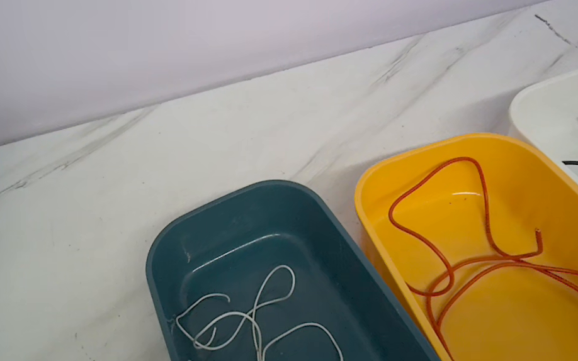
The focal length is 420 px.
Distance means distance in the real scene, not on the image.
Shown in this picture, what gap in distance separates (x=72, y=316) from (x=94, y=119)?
0.312 m

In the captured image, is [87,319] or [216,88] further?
[216,88]

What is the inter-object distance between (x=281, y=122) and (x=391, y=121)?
5.09 inches

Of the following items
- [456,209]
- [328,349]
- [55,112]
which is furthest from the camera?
[55,112]

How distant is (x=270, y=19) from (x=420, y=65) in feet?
0.669

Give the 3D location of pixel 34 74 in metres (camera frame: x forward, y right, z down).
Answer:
(0.541, -0.346, -0.135)

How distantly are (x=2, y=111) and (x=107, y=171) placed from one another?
20.5 cm

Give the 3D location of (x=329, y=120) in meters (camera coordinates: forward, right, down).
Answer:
(0.543, 0.044, -0.067)

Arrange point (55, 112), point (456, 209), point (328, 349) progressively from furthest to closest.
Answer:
point (55, 112) → point (456, 209) → point (328, 349)

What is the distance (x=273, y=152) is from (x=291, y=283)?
170mm

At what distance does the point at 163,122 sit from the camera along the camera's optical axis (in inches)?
22.06

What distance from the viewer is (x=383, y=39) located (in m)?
0.670

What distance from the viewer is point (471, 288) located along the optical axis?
39.0cm

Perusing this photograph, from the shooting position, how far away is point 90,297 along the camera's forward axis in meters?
0.395

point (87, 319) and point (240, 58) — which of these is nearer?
point (87, 319)

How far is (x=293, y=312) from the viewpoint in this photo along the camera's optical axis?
0.376 m

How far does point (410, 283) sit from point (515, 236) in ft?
0.351

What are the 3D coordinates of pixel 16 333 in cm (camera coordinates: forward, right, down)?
(37.1, -27.0, 14.0)

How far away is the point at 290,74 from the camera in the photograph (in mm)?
608

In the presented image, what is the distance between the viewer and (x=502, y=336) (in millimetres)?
362

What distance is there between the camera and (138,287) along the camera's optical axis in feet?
1.315

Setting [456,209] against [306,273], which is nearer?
[306,273]

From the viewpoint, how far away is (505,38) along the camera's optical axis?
2.050ft
